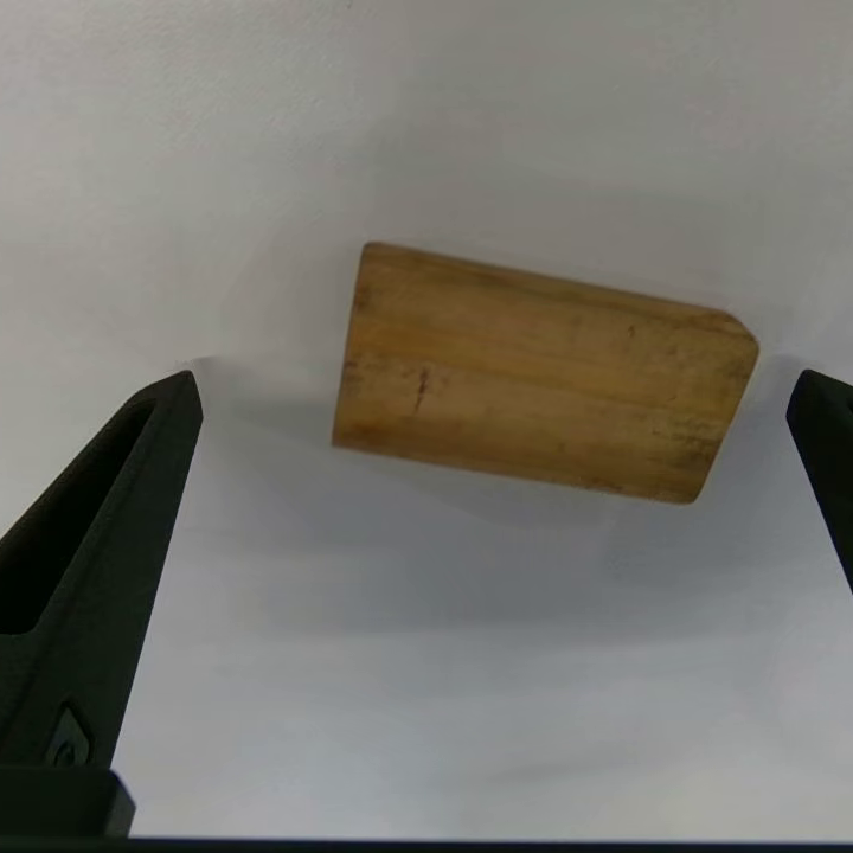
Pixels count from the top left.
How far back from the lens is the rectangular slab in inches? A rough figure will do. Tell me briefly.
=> Estimated at 5 inches.
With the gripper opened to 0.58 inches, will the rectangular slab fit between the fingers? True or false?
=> false
